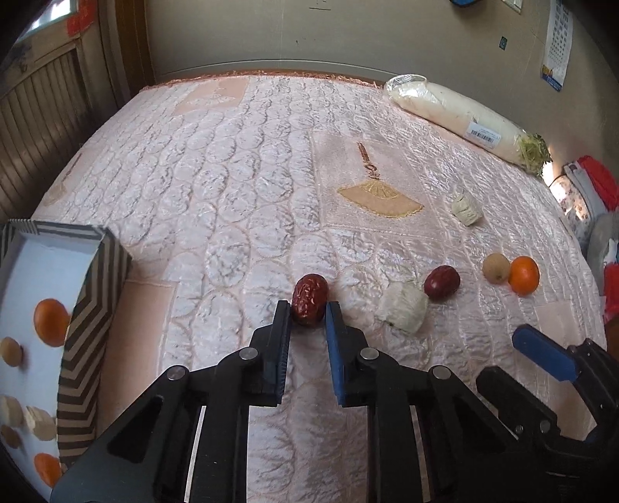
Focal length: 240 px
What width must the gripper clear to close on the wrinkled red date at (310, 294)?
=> 18 mm, roughly.
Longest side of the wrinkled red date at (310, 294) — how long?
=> Roughly 28 mm.
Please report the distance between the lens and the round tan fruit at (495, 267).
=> It's 142 mm away.
